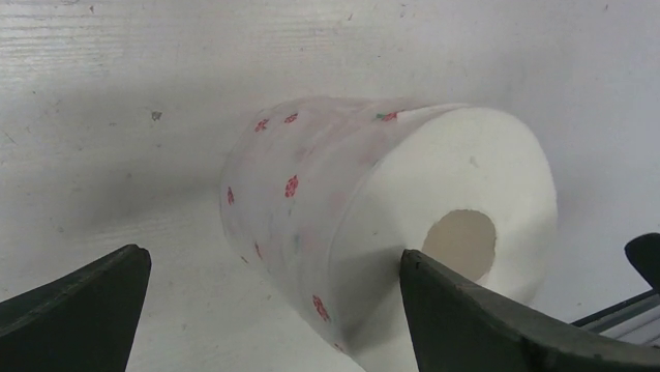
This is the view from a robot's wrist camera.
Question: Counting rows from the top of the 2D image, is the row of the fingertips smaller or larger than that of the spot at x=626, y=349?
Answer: Smaller.

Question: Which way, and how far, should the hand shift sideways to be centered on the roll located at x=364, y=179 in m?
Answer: Right: 0.029 m.

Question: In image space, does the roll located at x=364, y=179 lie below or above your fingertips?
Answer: Above.

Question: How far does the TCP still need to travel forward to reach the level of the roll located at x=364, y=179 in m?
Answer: 0.015 m.

